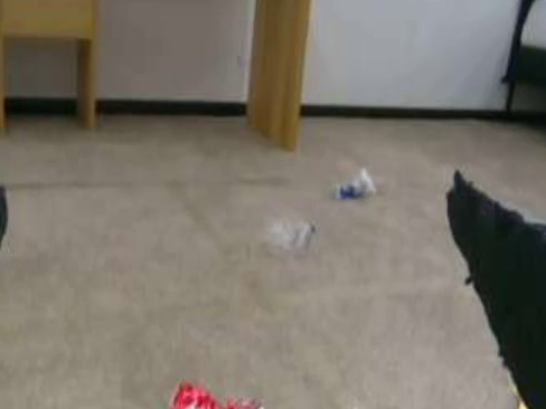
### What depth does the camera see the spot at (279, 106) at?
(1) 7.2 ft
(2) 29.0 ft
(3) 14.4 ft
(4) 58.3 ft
1

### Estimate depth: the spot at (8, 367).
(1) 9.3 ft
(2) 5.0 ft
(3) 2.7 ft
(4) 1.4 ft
3

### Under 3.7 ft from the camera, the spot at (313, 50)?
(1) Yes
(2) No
2

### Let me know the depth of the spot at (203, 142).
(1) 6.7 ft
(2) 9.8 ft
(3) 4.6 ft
1

